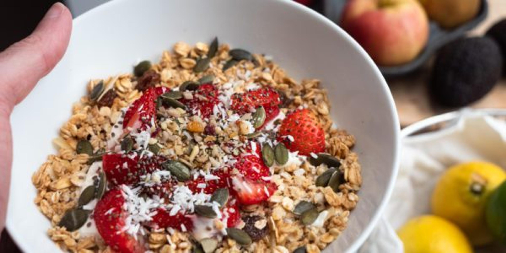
In real life, the pumpkin seed near x=74, y=219 is about 18 millimeters long.
In reality, the pumpkin seed near x=74, y=219 is 10 millimeters wide.
Edge to edge, the whole strawberry near x=302, y=132 spans 23 millimeters.
The z-distance from the camera to the pumpkin seed near x=74, y=219 is 441 millimeters.
From where the picture was taken, the whole strawberry near x=302, y=132 is about 468 millimeters away.
Based on the photo, the length of the red strawberry slice near x=129, y=167 is estimated at 32 millimeters.
